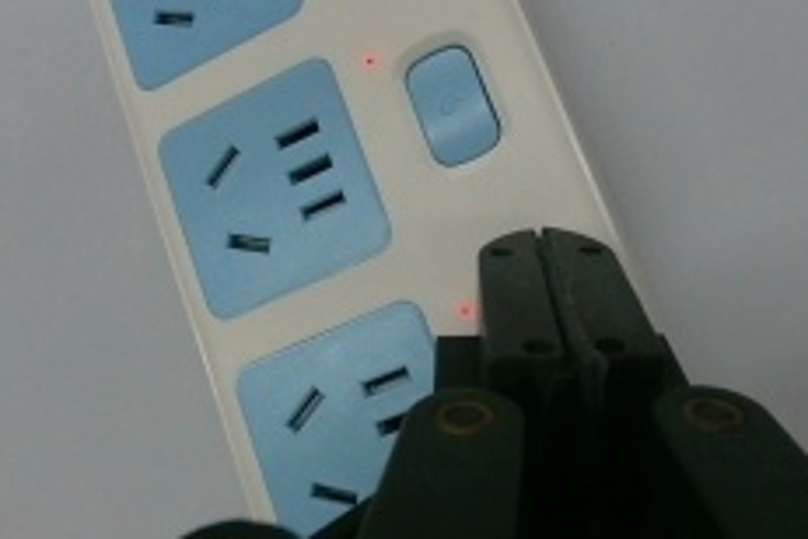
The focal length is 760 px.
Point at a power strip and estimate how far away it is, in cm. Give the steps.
Position in the image: (351, 127)
Edge pixels: (152, 202), (548, 74)
Span in pixels = √((548 - 152)² + (202 - 74)²) = 416 px
True span ≈ 6.9 cm
Depth = focal length × true span / span in pixels = 760 × 6.9 / 416 = 12.6 cm
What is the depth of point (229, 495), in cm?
15.2
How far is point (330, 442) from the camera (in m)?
0.117
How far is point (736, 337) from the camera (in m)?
0.131
